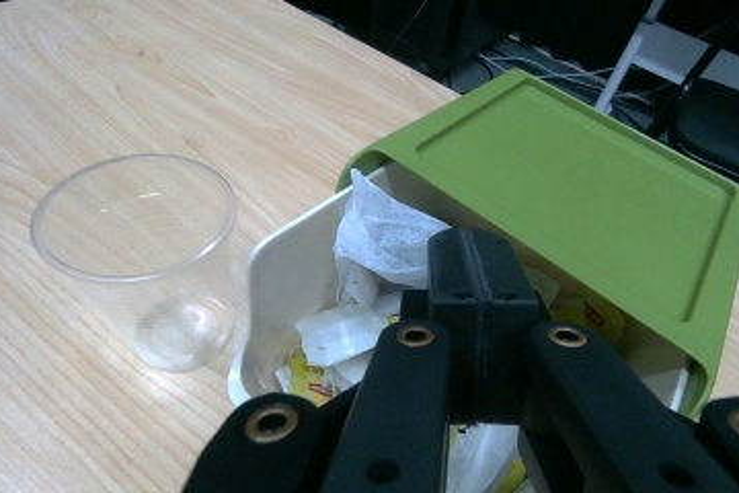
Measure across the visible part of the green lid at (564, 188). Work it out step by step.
True size: about 13.8 cm
Endpoints: (450, 104), (729, 310)
Size in pixels = sqrt((729 - 450)^2 + (310 - 104)^2) = 347 px
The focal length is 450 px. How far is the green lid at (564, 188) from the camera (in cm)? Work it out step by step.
Depth = focal length * true size / size in pixels = 450 * 13.8 / 347 = 17.9 cm
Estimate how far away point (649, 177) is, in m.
0.21
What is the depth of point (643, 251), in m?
0.17
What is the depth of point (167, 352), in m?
0.21
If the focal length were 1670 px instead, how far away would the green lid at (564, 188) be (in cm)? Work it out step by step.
Depth = focal length * true size / size in pixels = 1670 * 13.8 / 347 = 66.4 cm
